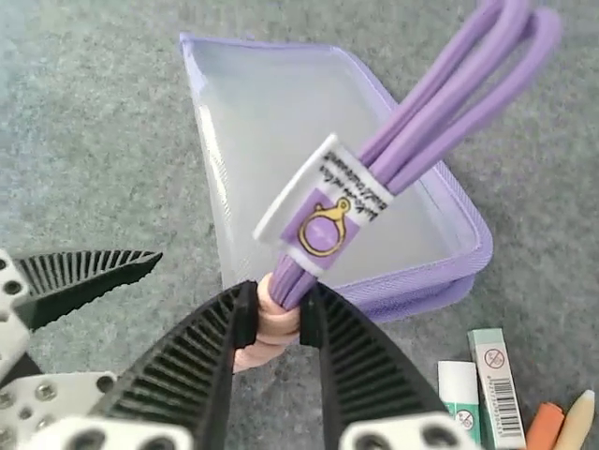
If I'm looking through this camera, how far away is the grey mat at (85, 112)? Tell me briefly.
0.334 m, roughly.
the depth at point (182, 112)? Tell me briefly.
Approximately 0.323 m.
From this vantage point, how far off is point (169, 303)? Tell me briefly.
Its depth is about 0.277 m.
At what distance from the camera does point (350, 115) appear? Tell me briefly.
It's roughly 0.301 m from the lens.
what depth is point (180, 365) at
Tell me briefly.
Its depth is about 0.092 m.
